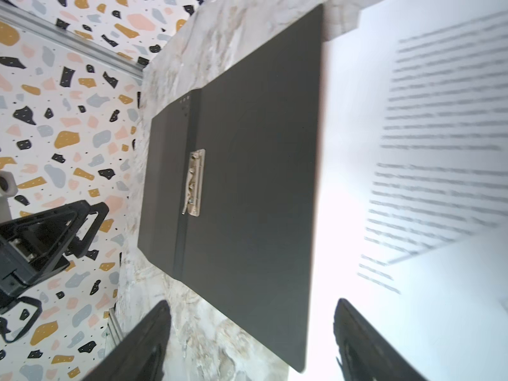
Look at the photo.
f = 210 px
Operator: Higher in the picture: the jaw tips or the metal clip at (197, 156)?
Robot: the metal clip at (197, 156)
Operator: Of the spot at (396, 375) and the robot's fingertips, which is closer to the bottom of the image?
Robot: the spot at (396, 375)
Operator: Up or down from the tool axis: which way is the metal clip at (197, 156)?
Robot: down
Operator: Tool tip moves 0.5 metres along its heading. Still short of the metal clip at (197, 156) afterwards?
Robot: no
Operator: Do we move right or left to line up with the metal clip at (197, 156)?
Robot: left
